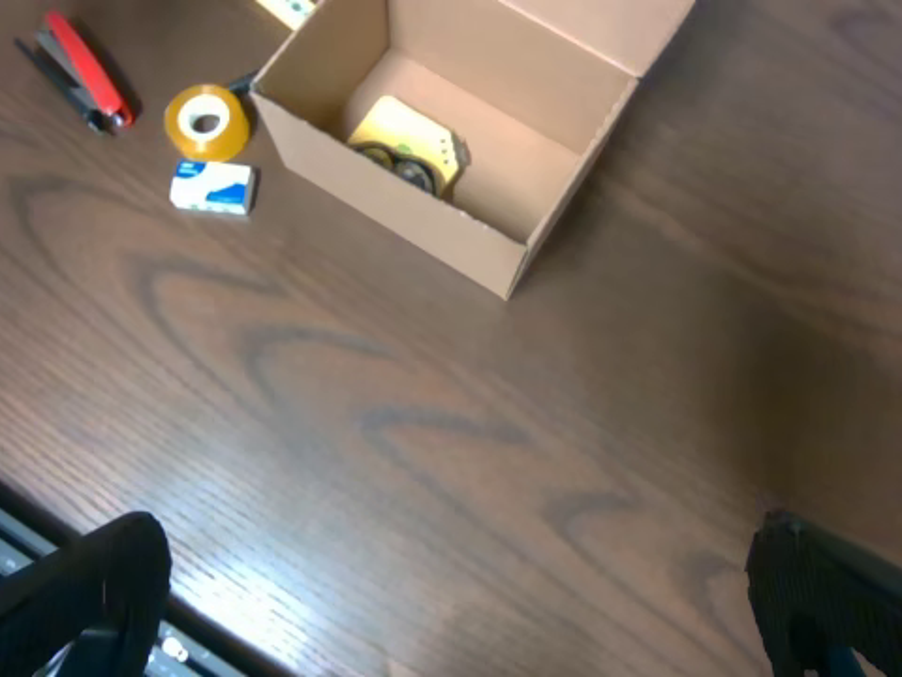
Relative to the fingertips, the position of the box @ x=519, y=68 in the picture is higher.
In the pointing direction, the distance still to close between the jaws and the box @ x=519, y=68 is 39cm.
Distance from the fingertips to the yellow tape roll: 44cm.
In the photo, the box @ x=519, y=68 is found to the right of the gripper.
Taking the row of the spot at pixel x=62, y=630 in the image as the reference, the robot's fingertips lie above it.
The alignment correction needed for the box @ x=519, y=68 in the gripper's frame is 5cm to the right and 6cm up.
